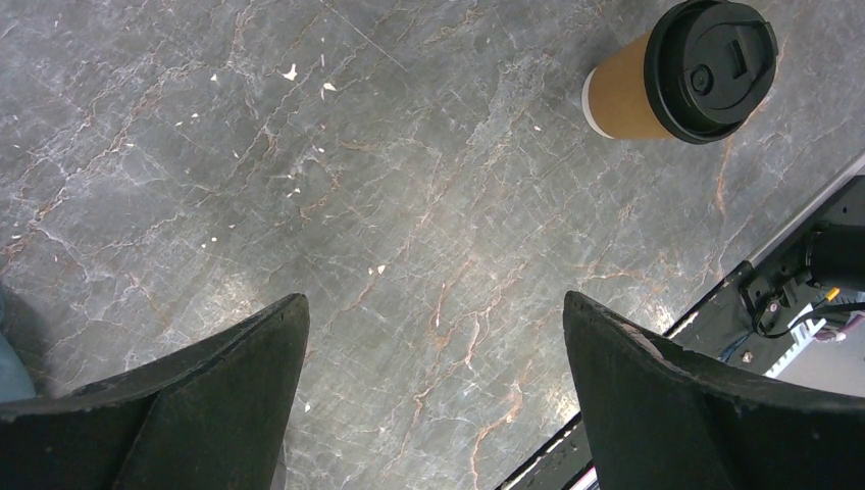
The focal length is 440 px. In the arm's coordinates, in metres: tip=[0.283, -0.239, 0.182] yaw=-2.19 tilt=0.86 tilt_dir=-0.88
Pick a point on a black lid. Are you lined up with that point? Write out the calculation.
Black lid: at (713, 45)
Where the gripper would land if it went straight down: (365, 259)
Error right in the picture ~ 0.194 m
Error up in the picture ~ 0.131 m
Picture right, in the arm's axes = (cos(yaw), sin(yaw)) = (cos(-2.19), sin(-2.19)) = (-0.580, -0.814)
Picture up, in the arm's axes = (-sin(yaw), cos(yaw)) = (0.814, -0.580)
Move = error right * picture right + error up * picture up = 0.194 * (-0.580, -0.814) + 0.131 * (0.814, -0.580) = (-0.006, -0.234) m
Goal = tip + move = (0.283, -0.239) + (-0.006, -0.234) = (0.277, -0.473) m
Length of the move = sqrt((-0.006)**2 + (-0.234)**2) = 0.234 m
Lined up (within 0.02 m)? 0.234 >= 0.02, so no
